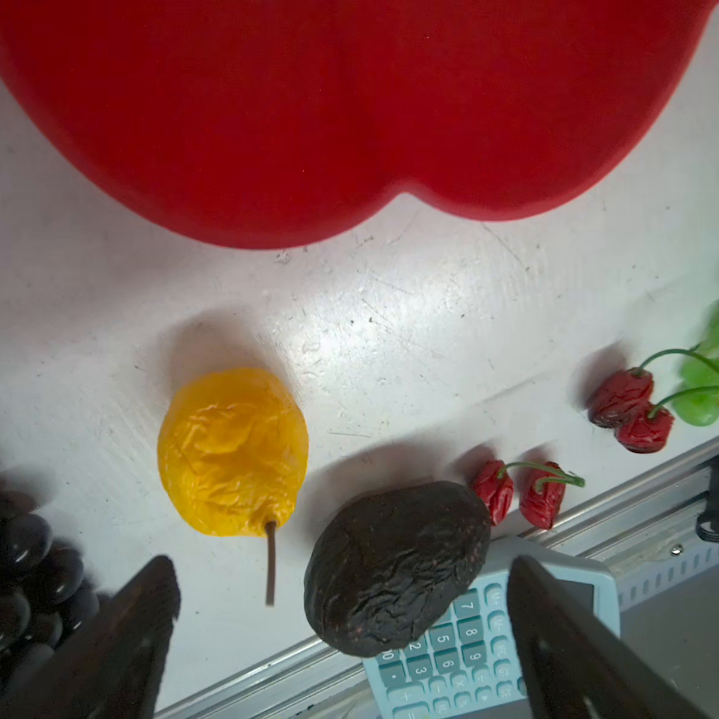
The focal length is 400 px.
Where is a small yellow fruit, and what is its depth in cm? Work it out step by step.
Position in the image: (232, 438)
Endpoints: (157, 452), (307, 452)
Size in the image = 307 − 157 = 150 px
Physical size ≈ 4.9 cm
Depth = focal length × physical size ÷ size in the image = 400 × 4.9 ÷ 150 = 13.1 cm
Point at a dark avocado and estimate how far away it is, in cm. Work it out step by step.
Position in the image: (399, 550)
Endpoints: (321, 638), (462, 485)
Size in the image = √((462 − 321)² + (638 − 485)²) = 208 px
Physical size ≈ 8.5 cm
Depth = focal length × physical size ÷ size in the image = 400 × 8.5 ÷ 208 = 16.3 cm
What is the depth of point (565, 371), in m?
0.203
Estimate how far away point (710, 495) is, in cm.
27.8
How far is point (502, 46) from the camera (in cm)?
11.9
